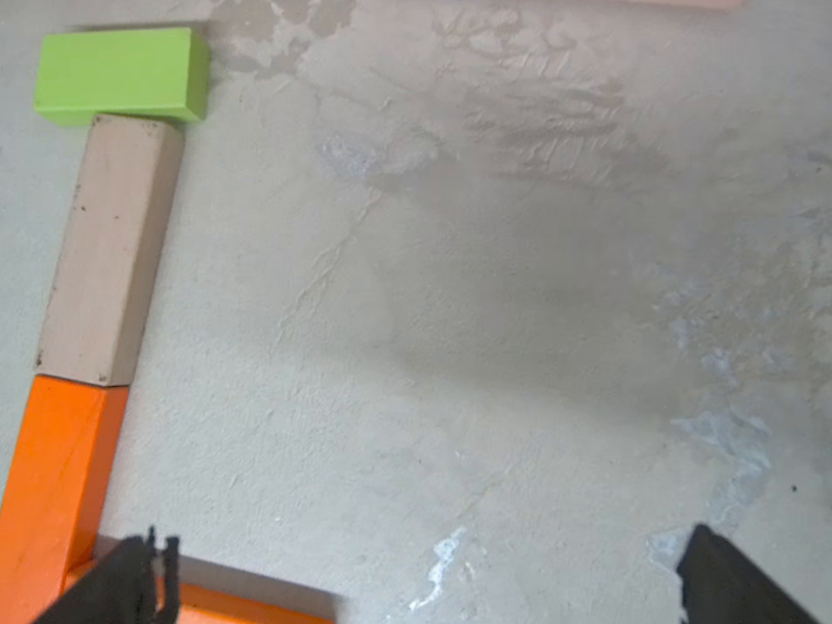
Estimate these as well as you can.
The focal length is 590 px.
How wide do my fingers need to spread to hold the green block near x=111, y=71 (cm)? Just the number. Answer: 3.2
